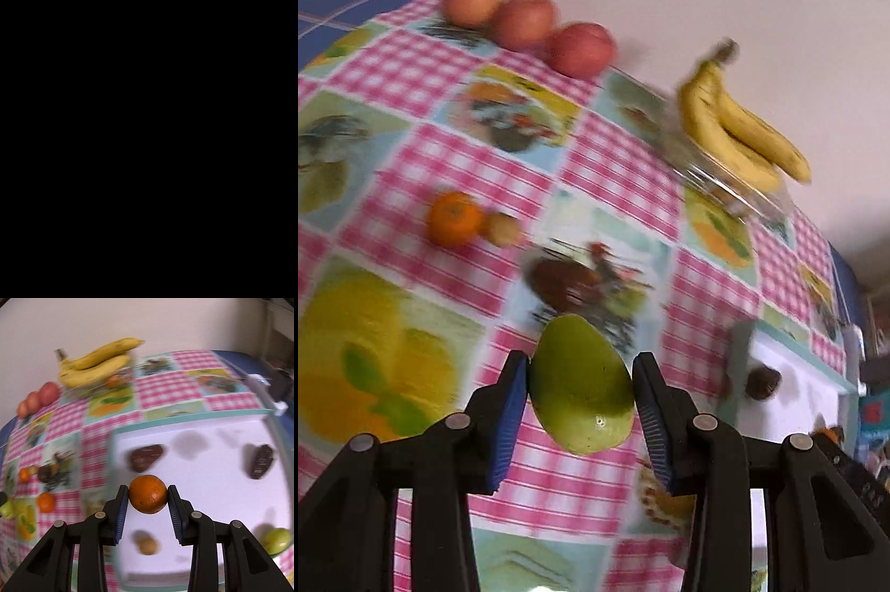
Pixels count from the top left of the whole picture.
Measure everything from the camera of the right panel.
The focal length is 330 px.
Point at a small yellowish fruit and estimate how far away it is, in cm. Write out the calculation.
Position in the image: (505, 229)
Endpoints: (496, 246), (509, 215)
Size in pixels = √((509 - 496)² + (246 - 215)²) = 34 px
Actual size ≈ 2.2 cm
Depth = focal length · actual size / size in pixels = 330 · 2.2 / 34 = 21.4 cm
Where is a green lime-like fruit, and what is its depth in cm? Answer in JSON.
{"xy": [581, 386], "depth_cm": 10.0}
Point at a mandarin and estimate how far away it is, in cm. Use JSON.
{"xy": [454, 218], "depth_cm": 18.8}
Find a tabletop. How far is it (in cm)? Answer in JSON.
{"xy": [421, 73], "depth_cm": 24.8}
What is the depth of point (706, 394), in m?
0.251
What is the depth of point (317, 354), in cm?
14.5
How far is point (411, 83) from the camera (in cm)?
23.8
